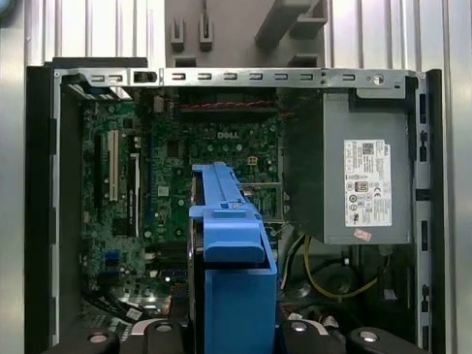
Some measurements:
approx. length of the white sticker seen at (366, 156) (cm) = 7.7
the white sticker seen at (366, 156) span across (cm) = 4.3
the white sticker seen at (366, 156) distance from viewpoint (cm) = 34.5
